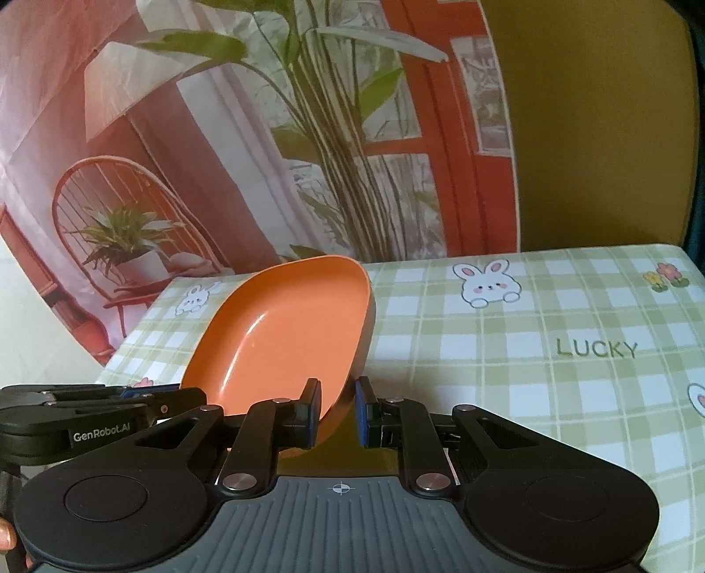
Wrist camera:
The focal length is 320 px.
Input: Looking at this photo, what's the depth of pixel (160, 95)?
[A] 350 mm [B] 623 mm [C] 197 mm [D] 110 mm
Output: A
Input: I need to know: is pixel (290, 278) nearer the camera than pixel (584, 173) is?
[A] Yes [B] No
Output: A
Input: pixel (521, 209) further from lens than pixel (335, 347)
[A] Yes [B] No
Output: A
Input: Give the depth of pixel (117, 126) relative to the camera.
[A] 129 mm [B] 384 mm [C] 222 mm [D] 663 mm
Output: B
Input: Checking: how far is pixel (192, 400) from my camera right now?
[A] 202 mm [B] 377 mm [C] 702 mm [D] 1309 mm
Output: A
